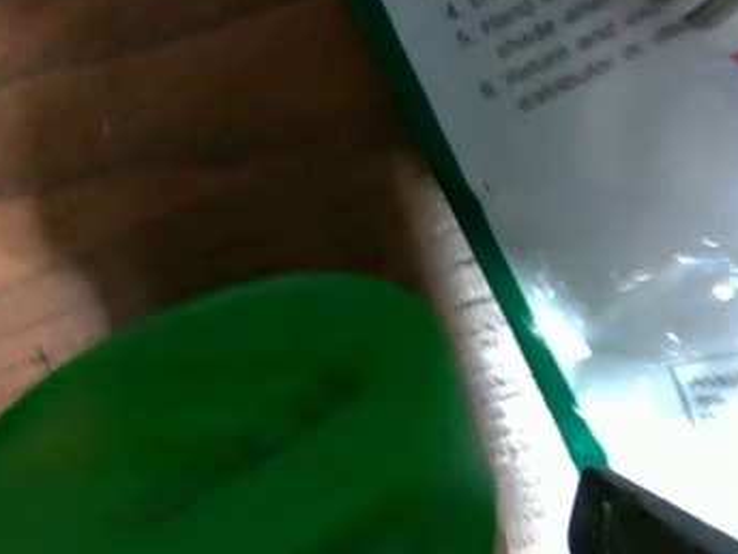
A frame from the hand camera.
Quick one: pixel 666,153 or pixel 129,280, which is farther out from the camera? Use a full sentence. Of pixel 129,280 and pixel 666,153, the more distant from the viewpoint is pixel 129,280.
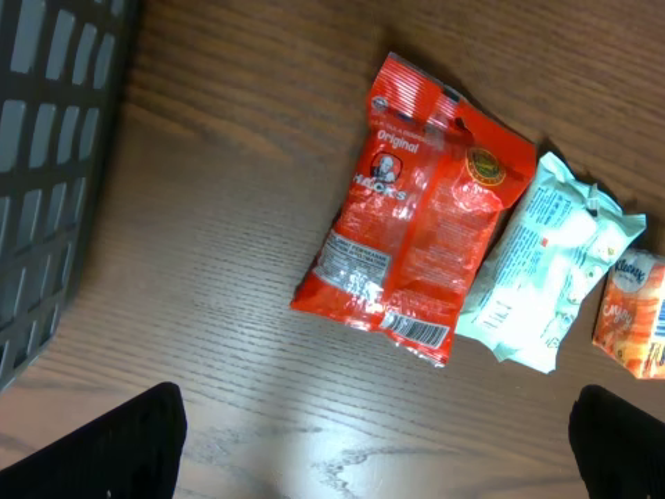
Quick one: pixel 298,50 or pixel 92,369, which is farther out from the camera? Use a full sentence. Of pixel 92,369 and pixel 298,50, the more distant from the viewpoint is pixel 92,369.
